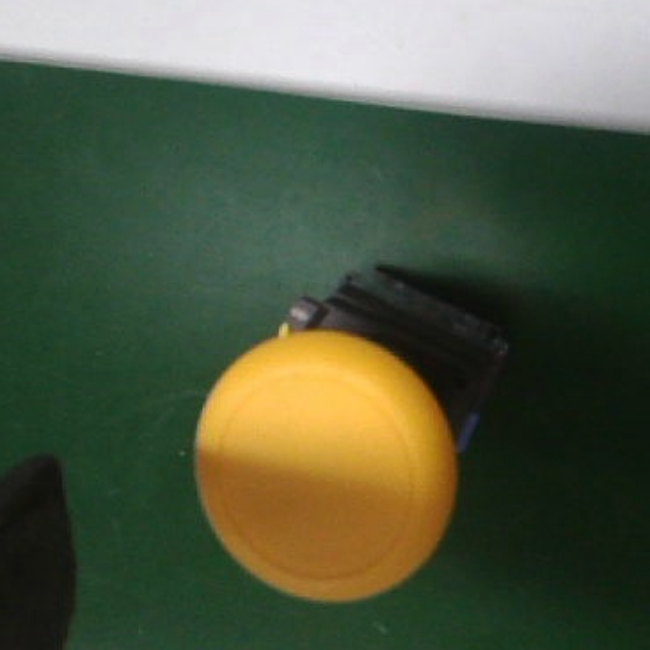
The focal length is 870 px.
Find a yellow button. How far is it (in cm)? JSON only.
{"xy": [324, 443], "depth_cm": 12.5}
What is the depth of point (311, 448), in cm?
12.5
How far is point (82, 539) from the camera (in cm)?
22.3
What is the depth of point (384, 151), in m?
0.190
